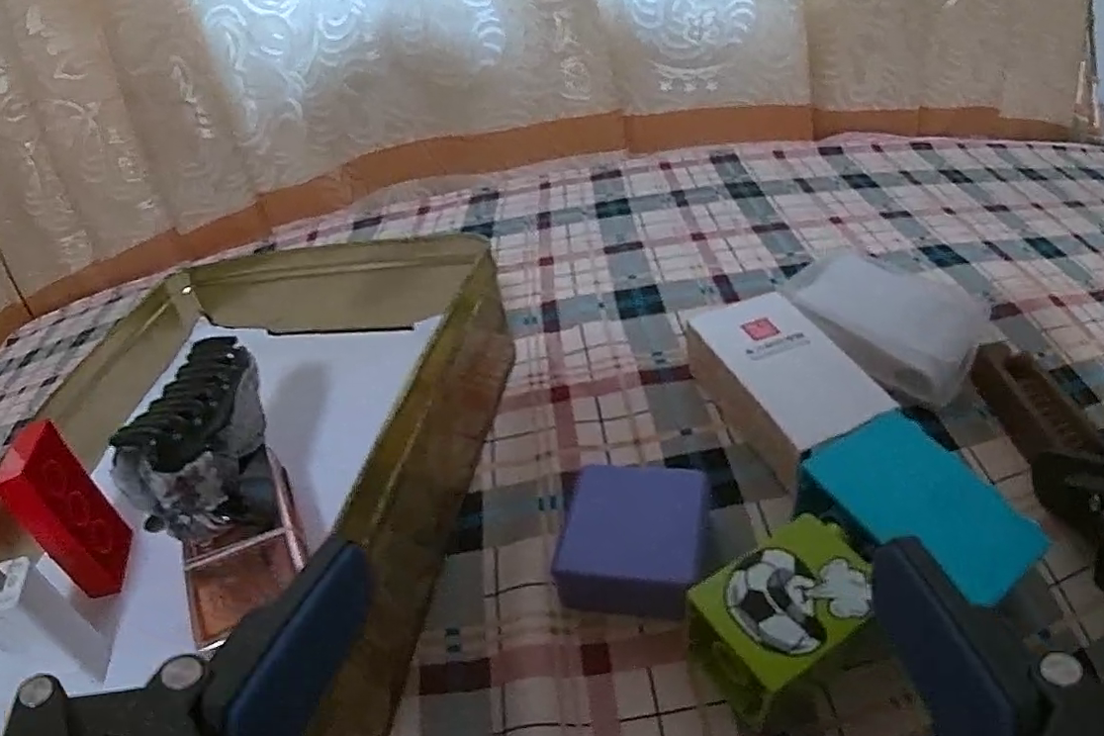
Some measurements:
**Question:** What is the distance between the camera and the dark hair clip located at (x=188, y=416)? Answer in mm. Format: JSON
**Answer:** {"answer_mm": 140}

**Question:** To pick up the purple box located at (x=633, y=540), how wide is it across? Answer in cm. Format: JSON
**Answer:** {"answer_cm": 3.7}

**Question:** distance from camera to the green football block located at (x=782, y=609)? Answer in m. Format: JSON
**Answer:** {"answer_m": 0.120}

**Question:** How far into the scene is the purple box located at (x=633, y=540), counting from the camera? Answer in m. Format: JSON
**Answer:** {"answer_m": 0.153}

